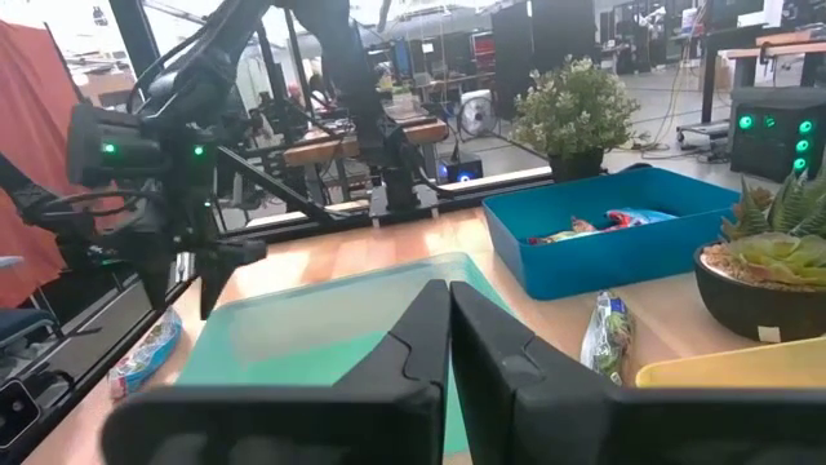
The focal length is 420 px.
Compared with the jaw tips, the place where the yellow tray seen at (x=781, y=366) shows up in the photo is lower.
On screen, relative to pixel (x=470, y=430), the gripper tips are higher.
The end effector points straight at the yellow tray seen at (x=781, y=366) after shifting 20.0 centimetres right and 9.9 centimetres down.
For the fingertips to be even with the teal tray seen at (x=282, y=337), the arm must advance 26.9 centimetres.
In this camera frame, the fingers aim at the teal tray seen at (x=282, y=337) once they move down.
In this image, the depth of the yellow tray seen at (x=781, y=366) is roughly 23.8 centimetres.
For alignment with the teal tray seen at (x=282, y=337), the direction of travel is left.
